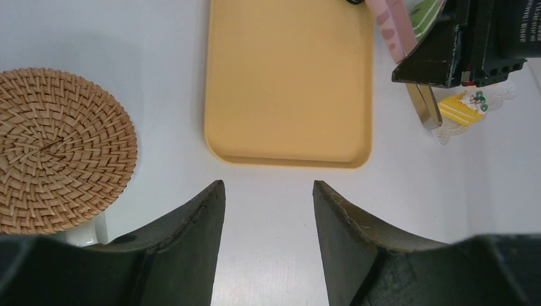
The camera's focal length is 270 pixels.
- Is a 50 mm forward movement of the gripper going to overshoot the woven coaster located at [68, 140] with the fingertips? Reply YES or NO.
- YES
- Is the yellow board located at [288, 103] situated within 400 mm of the tips of the gripper's fingers, straight-line? Reply YES or NO.
- YES
- Could you check whether the gripper is right or left of the woven coaster located at [68, 140] in this image?
- Right
